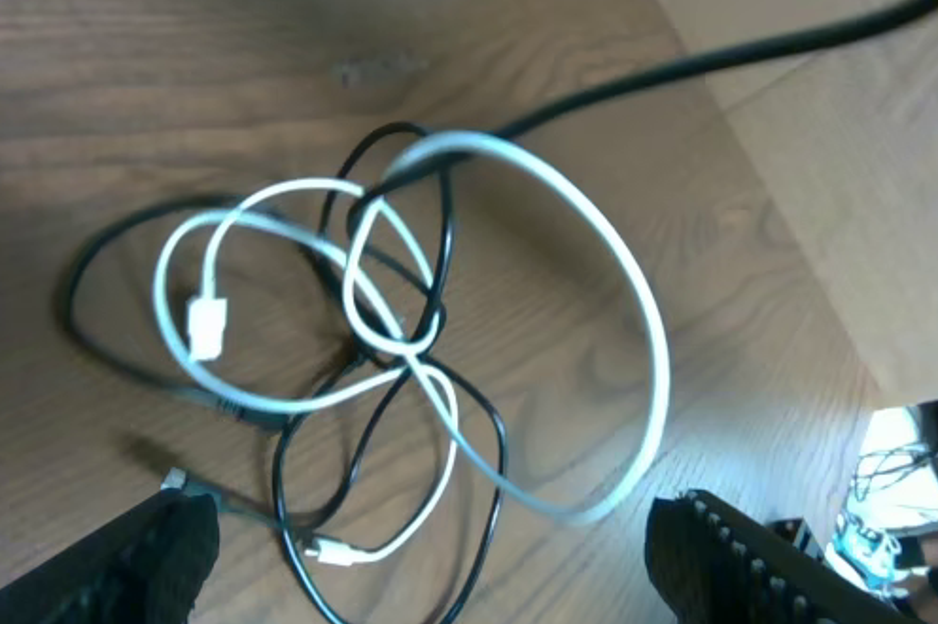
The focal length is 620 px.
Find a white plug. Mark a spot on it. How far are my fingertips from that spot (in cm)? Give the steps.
Where the fingertips would meet: pixel (431, 526), depth ≈ 9.5 cm
White plug: pixel (208, 309), depth ≈ 26.0 cm
Ahead = object depth − fingertip depth = 26.0 − 9.5 = 16.5 cm
Right of the fingertips ≈ -9.6 cm
Down from the fingertips ≈ -3.4 cm
Distance = √(ahead² + right² + down²) = √(16.5² + (-9.6)² + (-3.4)²) = 19.4 cm
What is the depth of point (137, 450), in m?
0.230
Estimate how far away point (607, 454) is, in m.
0.394
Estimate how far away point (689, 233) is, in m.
0.576
